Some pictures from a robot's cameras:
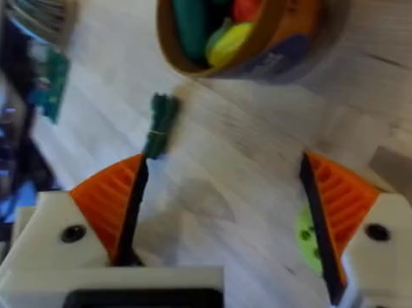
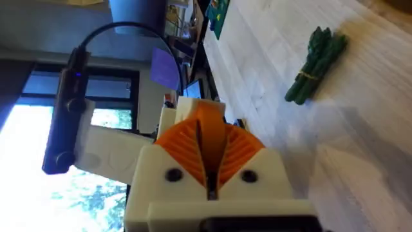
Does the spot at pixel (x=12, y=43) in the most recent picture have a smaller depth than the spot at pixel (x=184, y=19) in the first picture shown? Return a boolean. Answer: false
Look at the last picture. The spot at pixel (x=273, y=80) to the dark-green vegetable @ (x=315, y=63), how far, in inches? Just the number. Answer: 4.7
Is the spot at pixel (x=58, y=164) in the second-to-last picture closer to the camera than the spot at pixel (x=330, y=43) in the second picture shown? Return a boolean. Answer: false
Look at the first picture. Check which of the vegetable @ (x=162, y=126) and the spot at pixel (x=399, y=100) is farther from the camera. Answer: vegetable @ (x=162, y=126)
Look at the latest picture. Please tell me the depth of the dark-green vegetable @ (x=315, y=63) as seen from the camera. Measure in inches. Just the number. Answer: 10.8
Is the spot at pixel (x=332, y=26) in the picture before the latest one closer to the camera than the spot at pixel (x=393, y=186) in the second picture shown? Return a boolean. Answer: false
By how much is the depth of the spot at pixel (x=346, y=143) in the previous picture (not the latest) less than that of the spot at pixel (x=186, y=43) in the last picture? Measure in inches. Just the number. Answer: 48.9
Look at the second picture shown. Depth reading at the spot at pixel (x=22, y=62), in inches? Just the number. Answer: 107.8
